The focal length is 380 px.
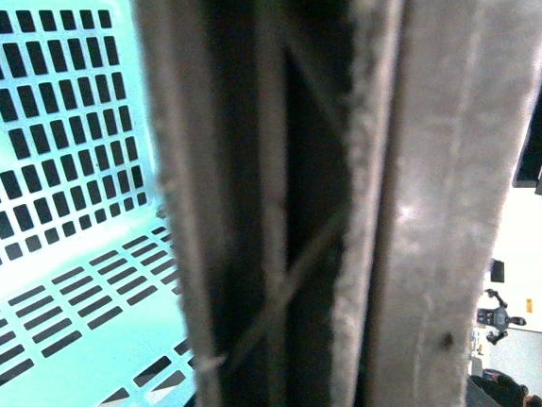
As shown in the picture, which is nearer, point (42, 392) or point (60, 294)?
point (42, 392)

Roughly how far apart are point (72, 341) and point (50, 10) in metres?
0.219

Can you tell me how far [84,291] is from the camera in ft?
0.943

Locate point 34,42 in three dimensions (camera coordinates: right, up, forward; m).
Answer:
(-0.156, 0.107, 0.251)

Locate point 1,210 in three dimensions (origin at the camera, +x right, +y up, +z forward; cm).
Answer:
(-18.8, -0.5, 26.6)

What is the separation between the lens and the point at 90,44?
278 mm

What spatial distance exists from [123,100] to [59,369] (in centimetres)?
20.2

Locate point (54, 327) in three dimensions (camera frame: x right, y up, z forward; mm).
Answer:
(-147, -84, 258)

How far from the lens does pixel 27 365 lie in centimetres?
23.2

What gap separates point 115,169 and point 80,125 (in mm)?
48

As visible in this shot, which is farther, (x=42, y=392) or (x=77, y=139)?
(x=77, y=139)

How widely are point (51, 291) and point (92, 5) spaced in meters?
0.213

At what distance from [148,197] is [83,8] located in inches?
6.47

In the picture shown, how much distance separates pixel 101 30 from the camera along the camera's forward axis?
11.05 inches

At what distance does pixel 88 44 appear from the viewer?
0.277 metres

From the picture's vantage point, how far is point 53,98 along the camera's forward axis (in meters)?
0.270

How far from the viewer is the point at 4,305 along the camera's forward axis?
27.7 cm

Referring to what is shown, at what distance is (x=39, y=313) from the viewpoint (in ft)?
0.883

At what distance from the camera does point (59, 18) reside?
0.846 feet

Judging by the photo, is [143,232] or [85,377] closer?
[85,377]
